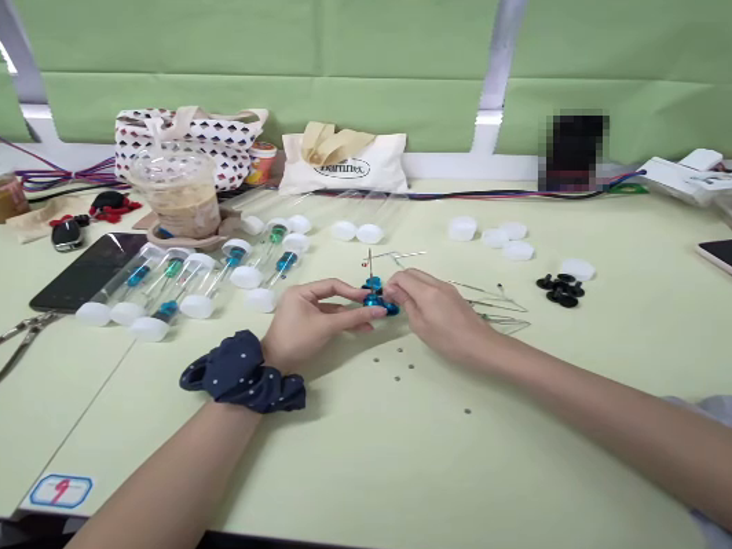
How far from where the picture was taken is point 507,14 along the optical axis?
21.25 inches

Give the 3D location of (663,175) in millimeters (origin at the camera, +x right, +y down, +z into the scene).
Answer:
(428, -189, 628)

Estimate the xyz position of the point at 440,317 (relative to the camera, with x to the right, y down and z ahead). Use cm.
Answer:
(6.2, 4.4, 39.7)

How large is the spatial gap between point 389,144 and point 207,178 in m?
0.294

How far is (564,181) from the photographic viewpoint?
27.78 inches

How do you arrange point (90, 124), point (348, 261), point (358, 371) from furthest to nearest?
point (90, 124) → point (348, 261) → point (358, 371)

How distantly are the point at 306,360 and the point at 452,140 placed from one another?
1.582 ft

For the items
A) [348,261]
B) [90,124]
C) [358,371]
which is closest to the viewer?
[358,371]

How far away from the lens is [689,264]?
0.564 metres

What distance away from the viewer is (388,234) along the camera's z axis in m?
0.601

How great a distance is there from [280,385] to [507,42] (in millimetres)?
655

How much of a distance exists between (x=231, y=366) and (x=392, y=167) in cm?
45.8

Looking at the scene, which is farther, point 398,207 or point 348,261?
point 398,207

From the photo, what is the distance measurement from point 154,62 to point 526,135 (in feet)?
1.969

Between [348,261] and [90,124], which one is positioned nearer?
[348,261]

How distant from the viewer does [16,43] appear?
0.581 metres

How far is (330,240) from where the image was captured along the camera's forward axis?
0.584 m

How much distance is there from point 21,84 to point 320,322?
75.2cm

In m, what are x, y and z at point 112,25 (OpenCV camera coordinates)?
(-0.370, -0.472, 0.526)

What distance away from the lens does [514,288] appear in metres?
0.525

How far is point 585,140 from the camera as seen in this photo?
650 millimetres

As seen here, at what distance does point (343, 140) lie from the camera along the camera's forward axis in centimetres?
62.5
